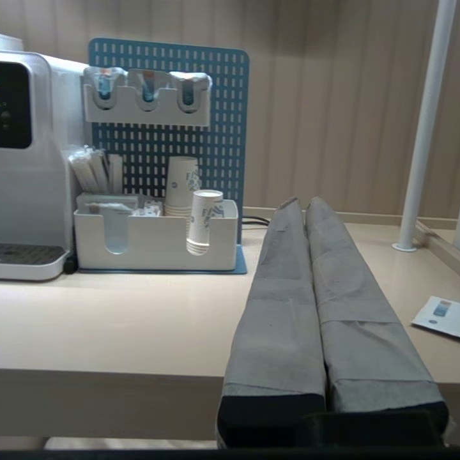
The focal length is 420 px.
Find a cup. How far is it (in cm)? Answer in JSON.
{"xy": [183, 170], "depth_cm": 77.8}
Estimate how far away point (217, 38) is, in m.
1.01
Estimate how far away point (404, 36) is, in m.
1.03
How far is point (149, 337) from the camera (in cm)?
55.0
